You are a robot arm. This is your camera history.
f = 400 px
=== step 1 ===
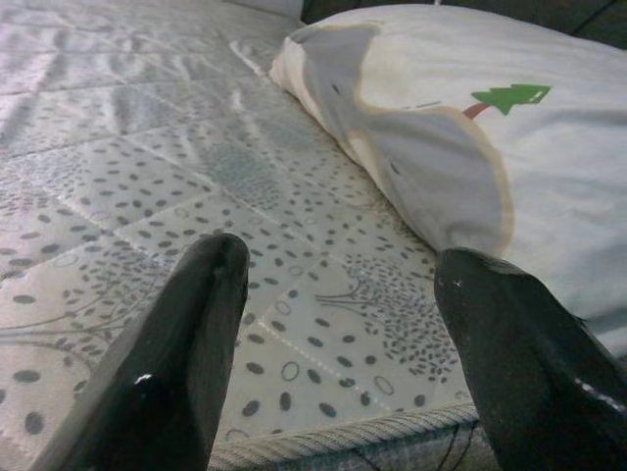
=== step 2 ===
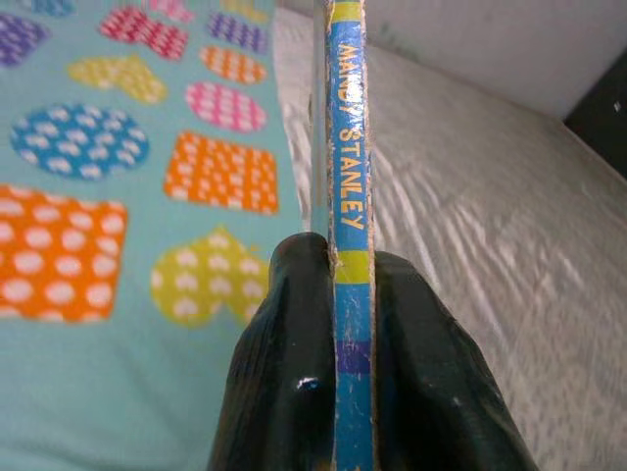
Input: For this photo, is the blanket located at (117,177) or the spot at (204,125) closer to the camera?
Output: The blanket located at (117,177)
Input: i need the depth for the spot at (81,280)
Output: 32.4 cm
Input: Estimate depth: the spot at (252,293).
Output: 38.2 cm
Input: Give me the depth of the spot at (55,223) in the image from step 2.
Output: 35.4 cm
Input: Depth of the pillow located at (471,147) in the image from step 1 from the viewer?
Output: 28.2 cm
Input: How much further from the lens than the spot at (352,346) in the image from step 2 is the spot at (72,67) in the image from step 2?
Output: 46.2 cm
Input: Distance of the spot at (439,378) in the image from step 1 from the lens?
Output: 22.5 cm
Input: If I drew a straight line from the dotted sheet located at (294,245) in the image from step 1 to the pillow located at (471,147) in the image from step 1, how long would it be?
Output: 14.4 cm
